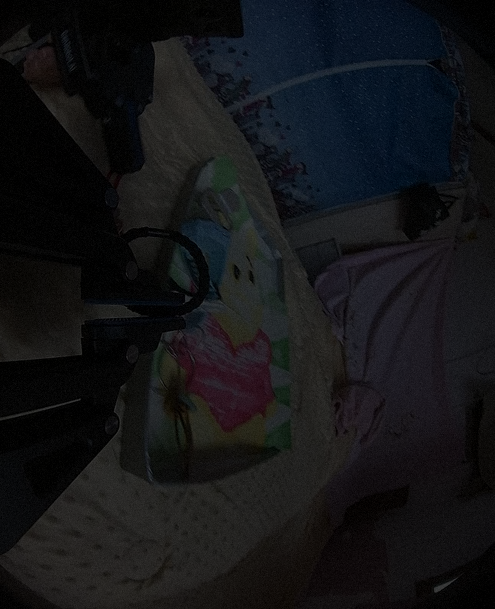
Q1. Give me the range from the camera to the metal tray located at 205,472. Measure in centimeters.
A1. around 16.3 cm

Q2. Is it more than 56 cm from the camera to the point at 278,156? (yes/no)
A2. yes

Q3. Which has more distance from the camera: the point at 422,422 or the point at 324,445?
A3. the point at 422,422

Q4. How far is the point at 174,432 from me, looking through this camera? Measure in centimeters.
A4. around 17.1 cm

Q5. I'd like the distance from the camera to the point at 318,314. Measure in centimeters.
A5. around 88.0 cm

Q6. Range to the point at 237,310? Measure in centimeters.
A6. around 31.5 cm

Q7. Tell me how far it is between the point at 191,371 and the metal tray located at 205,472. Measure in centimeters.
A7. around 9.6 cm

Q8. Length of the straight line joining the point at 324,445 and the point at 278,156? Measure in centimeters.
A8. around 113.4 cm

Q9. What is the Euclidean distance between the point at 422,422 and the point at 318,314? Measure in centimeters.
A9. around 117.3 cm

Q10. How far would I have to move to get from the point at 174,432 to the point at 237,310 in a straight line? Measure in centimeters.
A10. around 18.3 cm

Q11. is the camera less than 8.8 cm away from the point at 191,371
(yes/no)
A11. no

